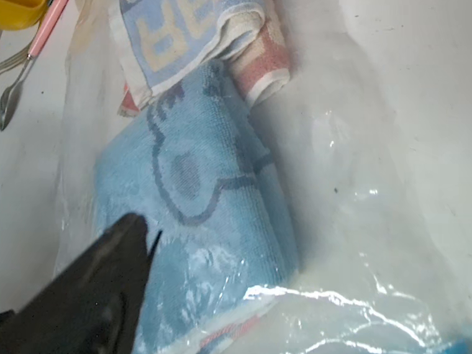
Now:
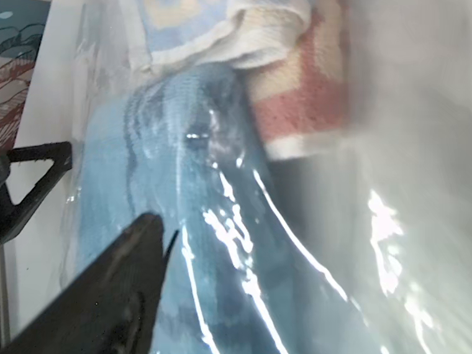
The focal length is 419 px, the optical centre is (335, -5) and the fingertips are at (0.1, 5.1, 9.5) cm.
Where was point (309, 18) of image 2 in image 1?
[264, 18]
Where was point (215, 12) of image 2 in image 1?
[202, 41]
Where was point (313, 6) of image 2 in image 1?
[265, 13]
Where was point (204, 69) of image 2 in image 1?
[206, 63]
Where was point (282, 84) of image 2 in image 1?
[254, 54]
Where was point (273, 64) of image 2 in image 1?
[247, 46]
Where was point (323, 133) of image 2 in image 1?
[281, 69]
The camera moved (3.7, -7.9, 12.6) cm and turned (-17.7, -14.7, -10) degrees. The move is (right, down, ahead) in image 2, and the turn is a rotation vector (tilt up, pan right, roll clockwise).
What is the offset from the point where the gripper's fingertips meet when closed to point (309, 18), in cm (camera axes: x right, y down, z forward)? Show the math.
Match in image 1: (264, 18)
Lens distortion: small
With the camera's turn undone = (264, 18) rotated by (17.7, 14.7, 10) degrees = (381, -117)
Disparity in y = -117 - 18 = -135 px
Pixels from centre = -117 - (-5) = -112 px
Depth = (focal length · move down - pixels from centre · move ahead) / disparity = (419 · (-7.9) - (-112) · 12.6) / (-135) = (-3310.1 - (-1411.2)) / (-135) = -1898.9 / (-135) = 14.1 cm
Right of the camera = (x - centre x) · depth / focal length = (309 - 335) · 14.1 / 419 = -0.9 cm
Down from the camera = (y - centre y) · depth / focal length = (18 - (-5)) · 14.1 / 419 = 0.8 cm
From the fingertips = (right, down, depth) - fingertips = (-0.9, 0.8, 14.1) - (0.1, 5.1, 9.5) = (-1.0, -4.3, 4.6) cm
Between the fingers? no
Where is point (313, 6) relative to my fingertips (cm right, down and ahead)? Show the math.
Match in image 1: (265, 13)
Lens distortion: small
With the camera's turn undone = (265, 13) rotated by (17.7, 14.7, 10) degrees = (383, -122)
Disparity in y = -122 - 6 = -128 px
Pixels from centre = -122 - (-5) = -117 px
Depth = (focal length · move down - pixels from centre · move ahead) / disparity = (419 · (-7.9) - (-117) · 12.6) / (-128) = (-3310.1 - (-1474.2)) / (-128) = -1835.9 / (-128) = 14.3 cm
Right of the camera = (x - centre x) · depth / focal length = (313 - 335) · 14.3 / 419 = -0.8 cm
Down from the camera = (y - centre y) · depth / focal length = (6 - (-5)) · 14.3 / 419 = 0.4 cm
From the fingertips = (right, down, depth) - fingertips = (-0.8, 0.4, 14.3) - (0.1, 5.1, 9.5) = (-0.9, -4.7, 4.8) cm
Between the fingers? no
